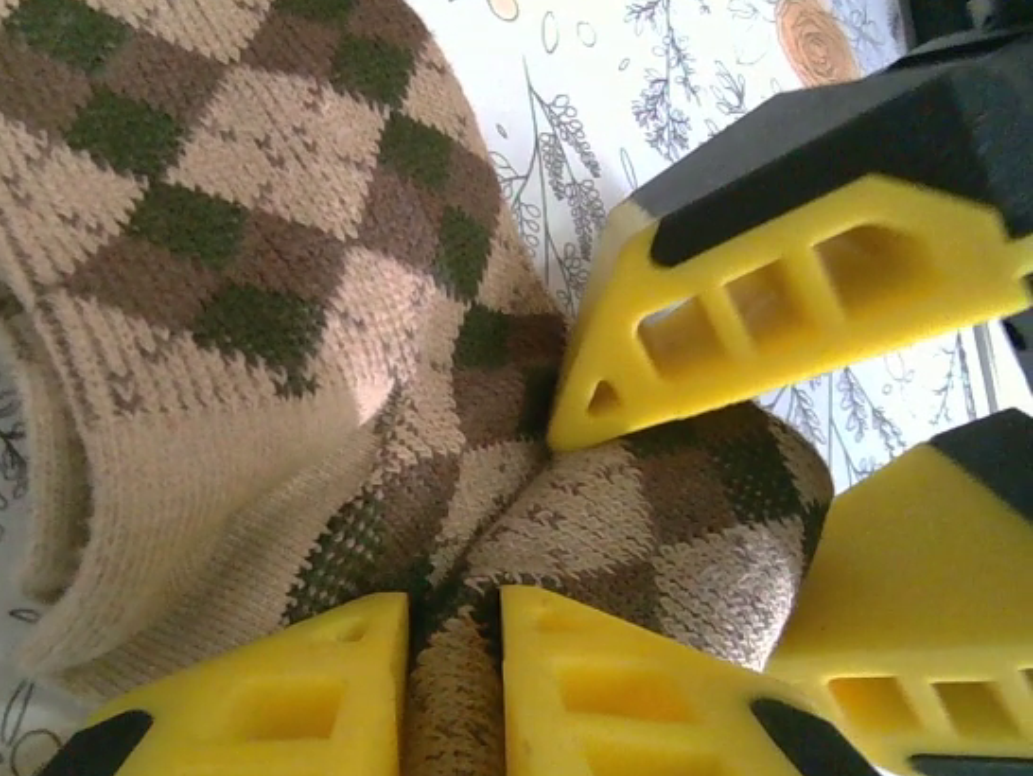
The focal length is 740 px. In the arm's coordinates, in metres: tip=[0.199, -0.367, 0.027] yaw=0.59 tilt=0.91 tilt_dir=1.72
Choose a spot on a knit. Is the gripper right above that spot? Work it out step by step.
Knit: pixel (199, 188)
Spot straight below the gripper: (448, 628)
Offset right in the picture ≈ -0.037 m
Offset up in the picture ≈ 0.049 m
Picture right, in the arm's axes = (cos(yaw), sin(yaw)) = (cos(0.59), sin(0.59)) = (0.831, 0.556)
Picture up, in the arm's axes = (-sin(yaw), cos(yaw)) = (-0.556, 0.831)
Move = offset right * picture right + offset up * picture up = -0.037 * (0.831, 0.556) + 0.049 * (-0.556, 0.831) = (-0.058, 0.020) m
Goal = tip + move = (0.199, -0.367) + (-0.058, 0.020) = (0.141, -0.347) m
Length of the move = sqrt((-0.058)^2 + 0.020^2) = 0.061 m
Lined up (within 0.02 m)? 0.061 >= 0.02, so no
